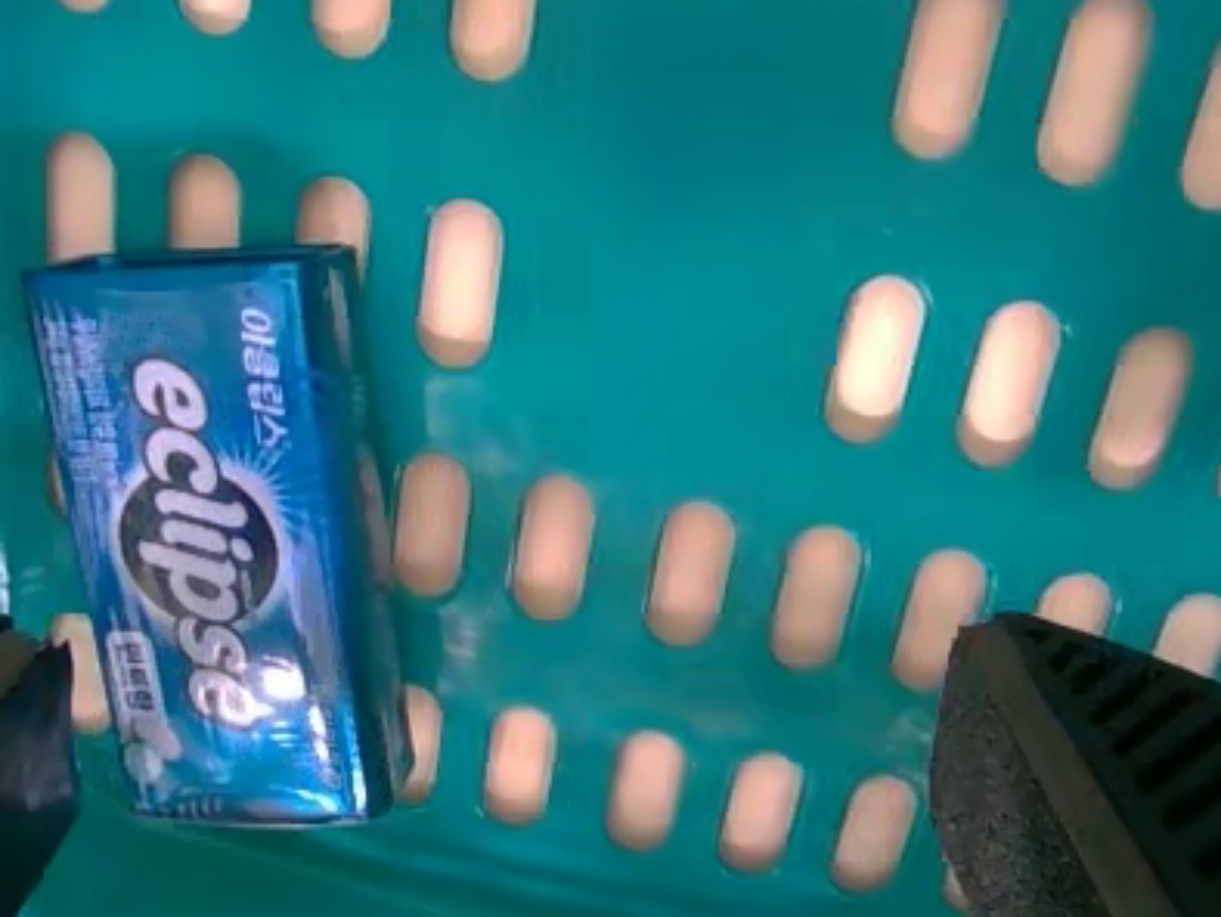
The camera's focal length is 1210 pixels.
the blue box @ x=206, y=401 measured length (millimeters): 78
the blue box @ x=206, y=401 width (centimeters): 4
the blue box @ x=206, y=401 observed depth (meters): 0.15
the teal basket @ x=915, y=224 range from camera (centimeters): 15
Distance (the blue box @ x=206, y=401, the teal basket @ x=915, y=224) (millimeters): 93
